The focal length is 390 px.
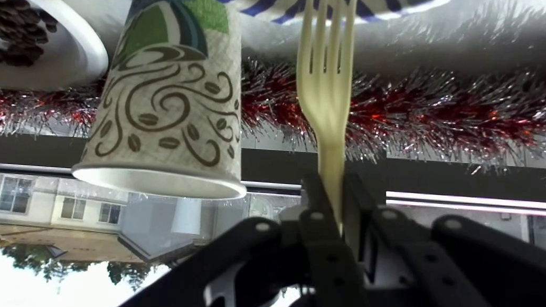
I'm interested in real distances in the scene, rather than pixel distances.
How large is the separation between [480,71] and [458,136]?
5.0cm

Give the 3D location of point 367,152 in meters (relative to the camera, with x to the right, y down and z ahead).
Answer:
(0.075, -0.001, 0.311)

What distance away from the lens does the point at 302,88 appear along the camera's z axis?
16.9 cm

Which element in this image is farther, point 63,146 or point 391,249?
point 63,146

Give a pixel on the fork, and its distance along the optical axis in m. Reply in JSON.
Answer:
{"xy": [327, 110], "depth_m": 0.167}

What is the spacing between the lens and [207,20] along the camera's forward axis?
7.62 inches

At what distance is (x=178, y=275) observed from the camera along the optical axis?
3.83 inches

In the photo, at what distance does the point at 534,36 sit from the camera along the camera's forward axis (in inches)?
9.62

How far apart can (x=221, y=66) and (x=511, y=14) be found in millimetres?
171

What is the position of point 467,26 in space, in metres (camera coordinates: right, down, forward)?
(0.119, -0.078, 0.241)

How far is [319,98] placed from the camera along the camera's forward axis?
16.8 cm

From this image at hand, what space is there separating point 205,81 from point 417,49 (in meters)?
0.16

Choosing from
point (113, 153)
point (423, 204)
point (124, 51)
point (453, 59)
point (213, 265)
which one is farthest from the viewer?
point (423, 204)

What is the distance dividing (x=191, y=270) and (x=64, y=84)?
289mm

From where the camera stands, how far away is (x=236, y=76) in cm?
20.6

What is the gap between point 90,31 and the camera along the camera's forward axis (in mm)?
243

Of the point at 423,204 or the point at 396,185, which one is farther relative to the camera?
the point at 423,204

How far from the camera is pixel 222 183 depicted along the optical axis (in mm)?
177
